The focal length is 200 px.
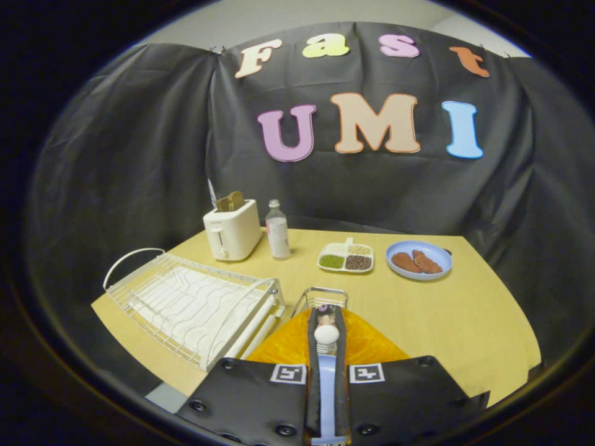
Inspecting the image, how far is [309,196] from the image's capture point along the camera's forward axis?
92.5 cm

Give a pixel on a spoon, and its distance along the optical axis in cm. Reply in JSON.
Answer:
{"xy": [326, 334], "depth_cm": 9.4}

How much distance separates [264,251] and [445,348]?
0.615 metres

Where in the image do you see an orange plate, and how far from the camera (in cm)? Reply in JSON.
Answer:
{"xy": [371, 347], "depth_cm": 7.7}

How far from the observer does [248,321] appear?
287mm

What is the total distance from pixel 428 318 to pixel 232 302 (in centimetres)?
43.1

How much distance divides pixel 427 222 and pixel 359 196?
12.93 inches

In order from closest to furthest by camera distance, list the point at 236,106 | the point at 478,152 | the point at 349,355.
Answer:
the point at 349,355
the point at 478,152
the point at 236,106

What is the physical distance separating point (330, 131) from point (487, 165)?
715 mm

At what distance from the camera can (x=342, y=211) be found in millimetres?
889

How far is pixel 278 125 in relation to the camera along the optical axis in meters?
0.857

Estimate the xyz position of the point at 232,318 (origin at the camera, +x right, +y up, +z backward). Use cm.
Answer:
(-14.6, -22.5, -36.9)

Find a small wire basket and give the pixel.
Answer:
(334, 292)

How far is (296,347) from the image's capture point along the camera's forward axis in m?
0.084

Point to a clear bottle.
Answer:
(278, 230)

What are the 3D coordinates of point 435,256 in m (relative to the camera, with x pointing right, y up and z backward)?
(0.400, -0.110, -0.487)

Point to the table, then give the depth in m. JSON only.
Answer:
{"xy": [473, 322], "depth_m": 0.241}

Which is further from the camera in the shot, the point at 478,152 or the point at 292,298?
the point at 478,152

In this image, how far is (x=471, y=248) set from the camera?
1.634 feet

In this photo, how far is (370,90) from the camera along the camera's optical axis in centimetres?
65.0

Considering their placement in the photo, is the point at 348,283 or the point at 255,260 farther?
the point at 255,260

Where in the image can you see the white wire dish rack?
[188, 306]

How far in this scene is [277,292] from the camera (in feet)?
1.208
